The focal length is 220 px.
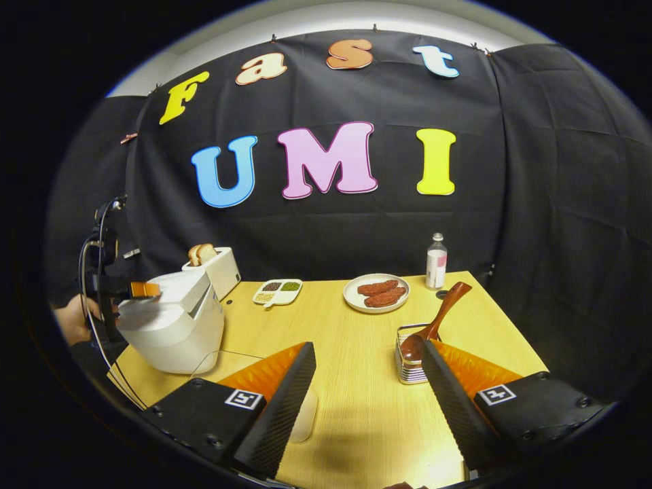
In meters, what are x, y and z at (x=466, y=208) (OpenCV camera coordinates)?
(0.580, -0.180, 0.761)

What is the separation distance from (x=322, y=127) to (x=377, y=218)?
45.7cm

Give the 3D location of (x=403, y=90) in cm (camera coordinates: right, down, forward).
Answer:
(27.3, -73.2, 64.2)

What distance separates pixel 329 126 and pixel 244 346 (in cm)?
84.7

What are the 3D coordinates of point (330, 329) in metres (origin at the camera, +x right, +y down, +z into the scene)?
(0.004, 0.245, 0.518)

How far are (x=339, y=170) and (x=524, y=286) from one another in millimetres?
930

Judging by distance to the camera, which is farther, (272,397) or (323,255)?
(323,255)

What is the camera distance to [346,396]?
30.0 centimetres

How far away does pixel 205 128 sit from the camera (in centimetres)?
73.0

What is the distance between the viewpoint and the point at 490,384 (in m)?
0.057

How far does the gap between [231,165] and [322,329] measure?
759mm

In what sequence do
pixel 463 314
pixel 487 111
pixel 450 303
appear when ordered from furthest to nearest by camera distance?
pixel 487 111 → pixel 463 314 → pixel 450 303

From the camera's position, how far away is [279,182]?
2.592ft

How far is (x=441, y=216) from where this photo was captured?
2.572 ft

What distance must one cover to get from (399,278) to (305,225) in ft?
1.363

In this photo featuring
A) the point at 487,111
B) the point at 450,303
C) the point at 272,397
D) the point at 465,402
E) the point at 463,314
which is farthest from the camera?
the point at 487,111

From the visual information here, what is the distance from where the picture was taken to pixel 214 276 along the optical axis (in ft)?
2.265

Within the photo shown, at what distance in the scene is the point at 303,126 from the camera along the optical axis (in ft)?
2.338

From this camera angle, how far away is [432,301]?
0.551 m

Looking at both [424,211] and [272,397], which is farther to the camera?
[424,211]

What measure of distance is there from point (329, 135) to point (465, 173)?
0.578m

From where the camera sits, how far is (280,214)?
32.66 inches
